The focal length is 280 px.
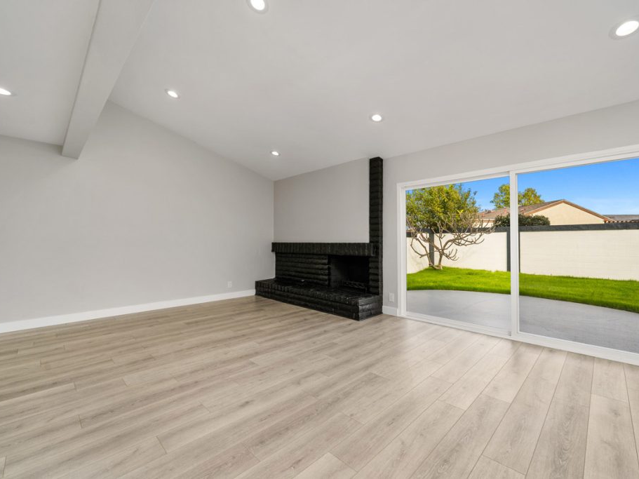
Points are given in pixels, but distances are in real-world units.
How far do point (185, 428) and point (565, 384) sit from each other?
2.78 metres

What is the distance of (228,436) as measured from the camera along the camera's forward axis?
5.38ft

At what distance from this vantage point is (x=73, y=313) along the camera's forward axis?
4.00 meters

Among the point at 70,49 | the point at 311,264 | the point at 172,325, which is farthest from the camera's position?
the point at 311,264

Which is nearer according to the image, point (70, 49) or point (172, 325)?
point (70, 49)

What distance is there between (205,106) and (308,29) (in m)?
2.13

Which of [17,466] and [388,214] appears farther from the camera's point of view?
[388,214]

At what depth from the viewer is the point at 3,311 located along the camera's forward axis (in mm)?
3602

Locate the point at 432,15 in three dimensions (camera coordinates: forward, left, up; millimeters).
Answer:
(2132, -865, 1707)

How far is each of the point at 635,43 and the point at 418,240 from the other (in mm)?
2959

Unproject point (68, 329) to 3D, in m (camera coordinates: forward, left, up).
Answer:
(3.66, 3.17, -1.15)

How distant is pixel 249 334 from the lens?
3.43 m

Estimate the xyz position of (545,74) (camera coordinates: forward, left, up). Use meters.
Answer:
(2.44, -2.00, 1.46)

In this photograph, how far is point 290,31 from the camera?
8.22 feet

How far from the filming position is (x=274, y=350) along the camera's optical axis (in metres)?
2.92

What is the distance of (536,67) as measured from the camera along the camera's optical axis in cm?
239

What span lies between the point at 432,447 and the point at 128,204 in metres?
4.93

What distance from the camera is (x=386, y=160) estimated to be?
437 centimetres

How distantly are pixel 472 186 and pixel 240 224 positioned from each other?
4.22 m

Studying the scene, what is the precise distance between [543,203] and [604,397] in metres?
2.00

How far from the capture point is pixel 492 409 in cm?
185

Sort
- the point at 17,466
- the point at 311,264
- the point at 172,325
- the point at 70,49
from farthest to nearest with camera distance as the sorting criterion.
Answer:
1. the point at 311,264
2. the point at 172,325
3. the point at 70,49
4. the point at 17,466

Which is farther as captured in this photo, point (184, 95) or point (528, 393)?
point (184, 95)
